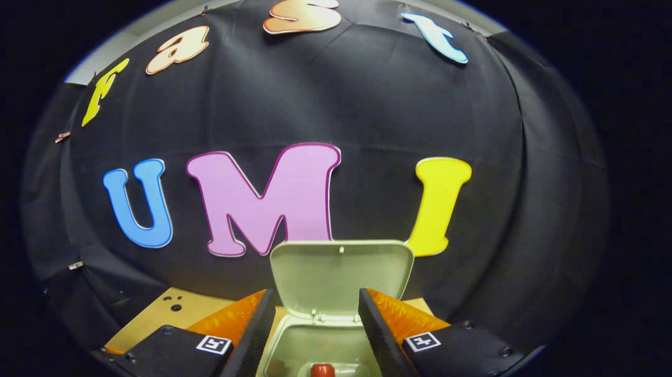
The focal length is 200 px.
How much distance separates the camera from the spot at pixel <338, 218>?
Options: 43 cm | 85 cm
43 cm
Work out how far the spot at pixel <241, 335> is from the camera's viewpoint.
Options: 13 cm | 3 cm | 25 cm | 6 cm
6 cm
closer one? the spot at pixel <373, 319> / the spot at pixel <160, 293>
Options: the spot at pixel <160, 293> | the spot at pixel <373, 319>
the spot at pixel <373, 319>
